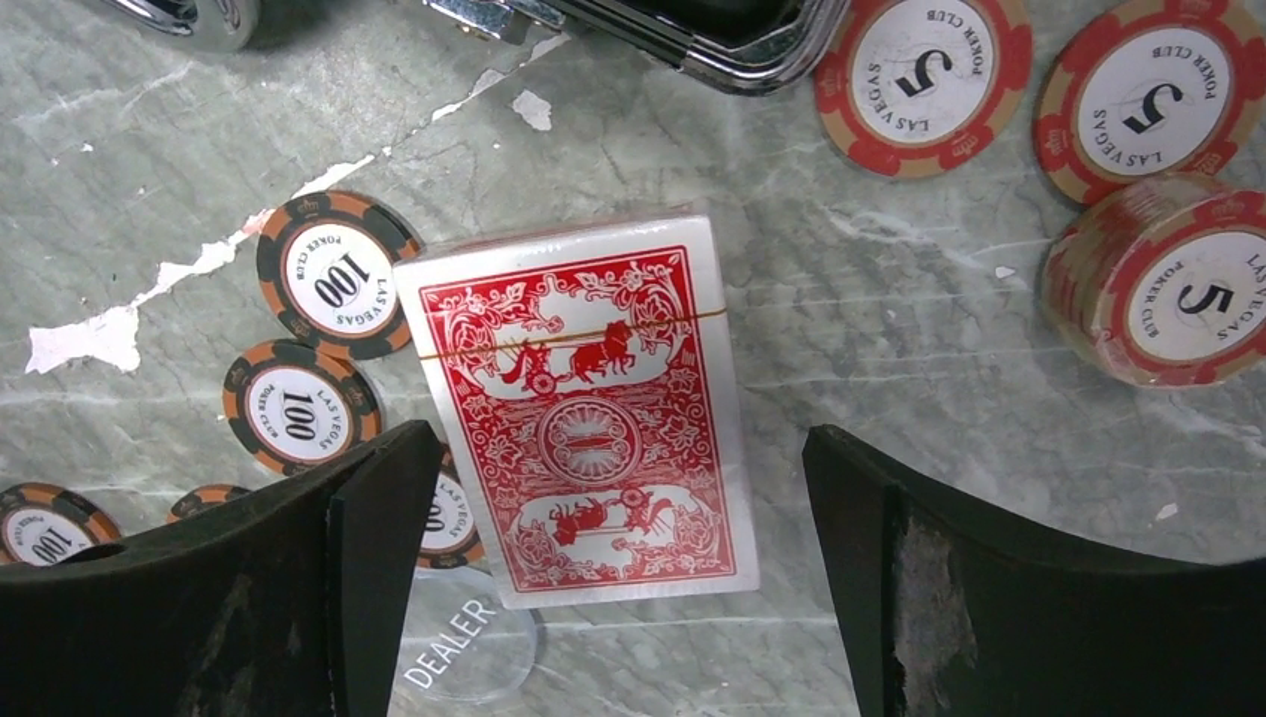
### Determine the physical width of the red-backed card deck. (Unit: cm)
approx. 6.4 cm

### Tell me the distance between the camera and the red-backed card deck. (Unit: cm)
approx. 13.1 cm

